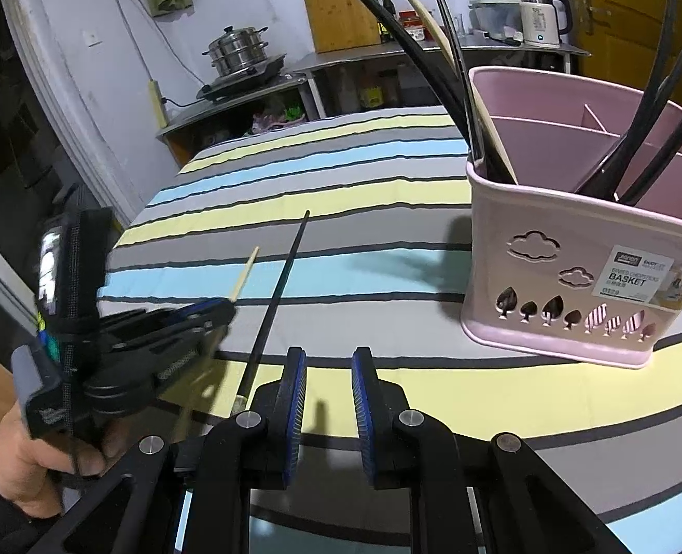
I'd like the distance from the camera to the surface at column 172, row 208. Depth: 43.9 cm.
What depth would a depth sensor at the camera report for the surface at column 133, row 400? About 12.3 cm from the camera.
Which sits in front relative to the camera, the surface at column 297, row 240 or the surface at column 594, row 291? The surface at column 594, row 291 is closest.
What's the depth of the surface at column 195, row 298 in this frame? I'd estimate 28.0 cm.
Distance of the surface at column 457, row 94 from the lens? It's about 11.2 cm away.
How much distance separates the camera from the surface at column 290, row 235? 30.7 cm, roughly.
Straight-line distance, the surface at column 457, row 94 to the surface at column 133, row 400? That's roughly 20.4 cm.
